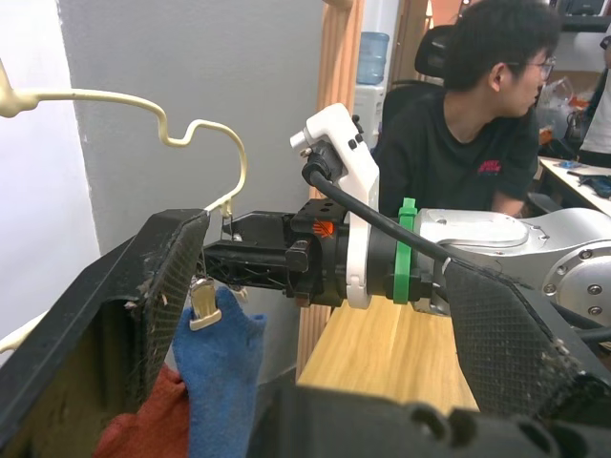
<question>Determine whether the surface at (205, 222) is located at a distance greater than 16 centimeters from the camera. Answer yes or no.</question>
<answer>no</answer>
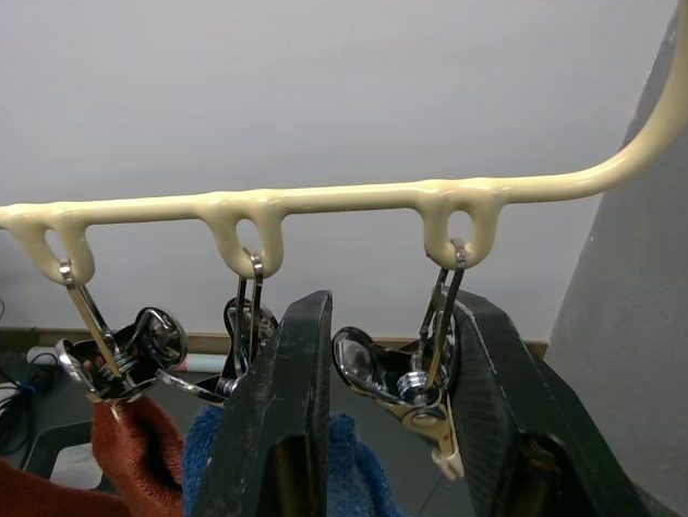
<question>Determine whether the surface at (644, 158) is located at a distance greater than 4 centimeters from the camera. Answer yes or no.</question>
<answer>yes</answer>
